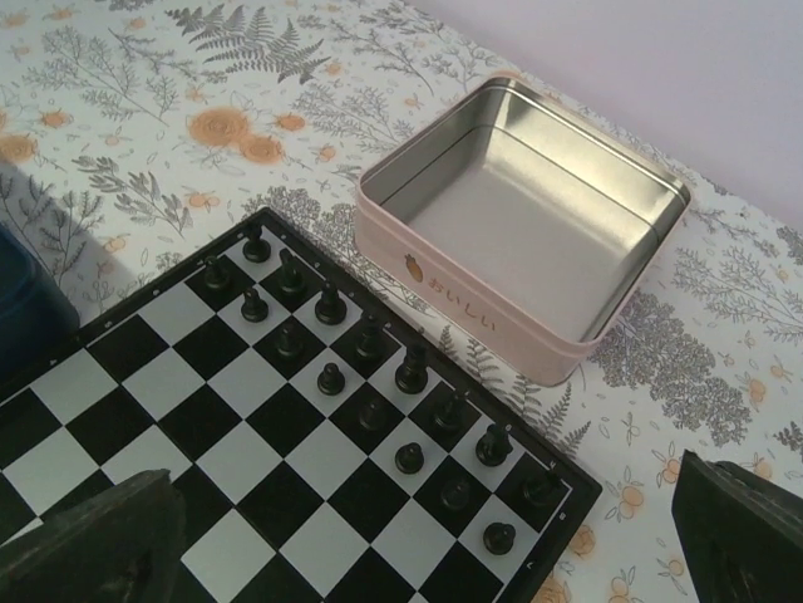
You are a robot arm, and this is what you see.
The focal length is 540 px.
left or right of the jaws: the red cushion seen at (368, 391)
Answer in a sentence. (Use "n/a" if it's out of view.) n/a
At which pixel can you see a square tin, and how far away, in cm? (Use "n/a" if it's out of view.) (484, 308), 33.3 centimeters
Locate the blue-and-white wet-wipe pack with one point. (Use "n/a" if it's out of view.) n/a
